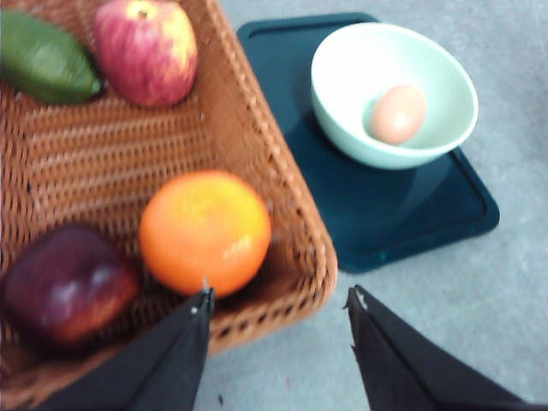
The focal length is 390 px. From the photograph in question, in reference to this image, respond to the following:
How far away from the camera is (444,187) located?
1.130 feet

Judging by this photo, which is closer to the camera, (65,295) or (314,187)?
(65,295)

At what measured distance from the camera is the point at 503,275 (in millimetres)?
317

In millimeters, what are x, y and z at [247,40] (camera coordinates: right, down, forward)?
(-36, -161, 382)

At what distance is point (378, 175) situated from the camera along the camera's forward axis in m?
0.34

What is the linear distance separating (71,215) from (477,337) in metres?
0.30

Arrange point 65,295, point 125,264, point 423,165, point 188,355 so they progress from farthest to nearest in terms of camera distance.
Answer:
1. point 423,165
2. point 125,264
3. point 65,295
4. point 188,355

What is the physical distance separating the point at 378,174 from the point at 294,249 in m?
0.14

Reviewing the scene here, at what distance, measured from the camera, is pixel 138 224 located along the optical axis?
0.879 feet

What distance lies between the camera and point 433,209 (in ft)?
1.09

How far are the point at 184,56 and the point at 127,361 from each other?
0.24 metres

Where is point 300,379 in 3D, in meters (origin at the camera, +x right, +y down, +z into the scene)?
(0.010, 0.113, 0.252)

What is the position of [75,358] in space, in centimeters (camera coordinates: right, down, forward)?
(-10.5, 7.7, 19.7)

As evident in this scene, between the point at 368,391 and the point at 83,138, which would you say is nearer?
the point at 368,391

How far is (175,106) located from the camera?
0.32 m

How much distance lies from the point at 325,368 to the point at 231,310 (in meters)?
0.08

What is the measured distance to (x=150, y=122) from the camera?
30.9 centimetres

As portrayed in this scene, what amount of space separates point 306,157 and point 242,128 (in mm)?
75

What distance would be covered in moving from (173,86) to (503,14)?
44.3 cm

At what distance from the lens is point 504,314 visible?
30.1 cm

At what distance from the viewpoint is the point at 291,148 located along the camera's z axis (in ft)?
1.09

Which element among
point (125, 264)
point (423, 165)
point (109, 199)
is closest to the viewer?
point (125, 264)
